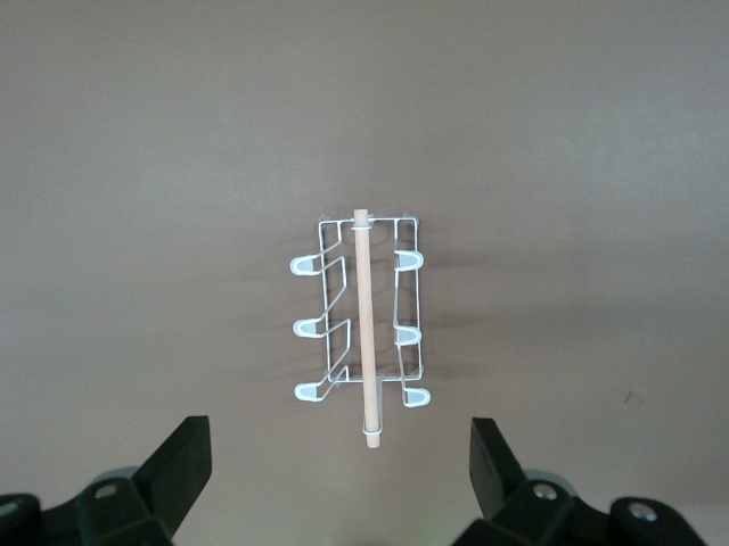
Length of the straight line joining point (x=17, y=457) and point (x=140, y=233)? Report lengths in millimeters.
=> about 410 mm
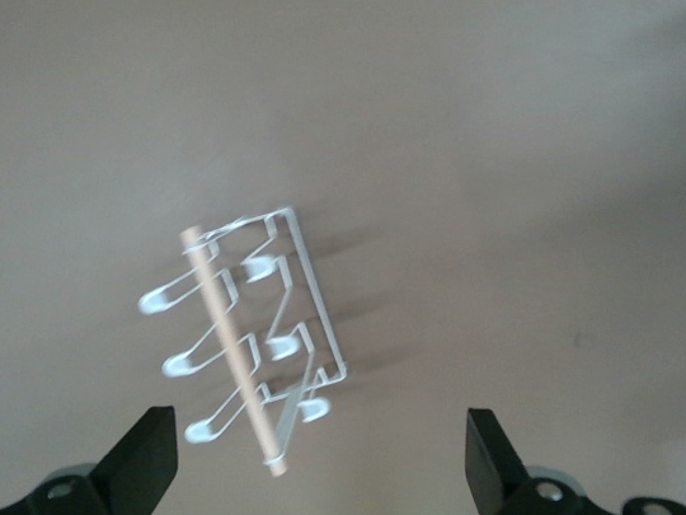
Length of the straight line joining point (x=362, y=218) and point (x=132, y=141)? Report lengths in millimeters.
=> about 294 mm
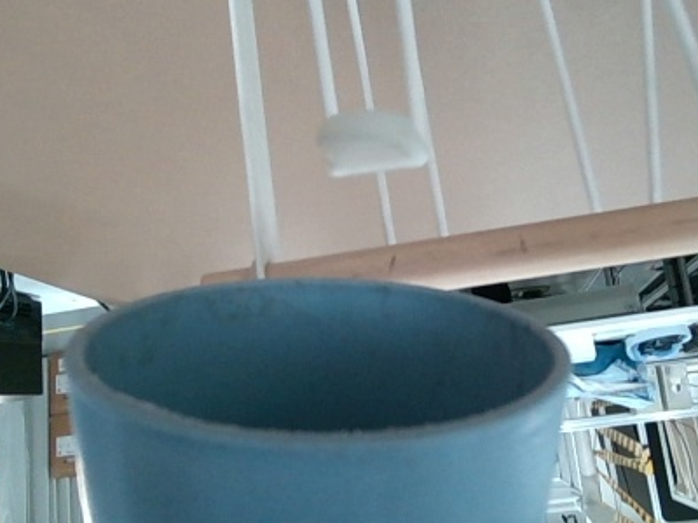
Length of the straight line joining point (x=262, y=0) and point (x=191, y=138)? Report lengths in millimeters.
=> about 150 mm
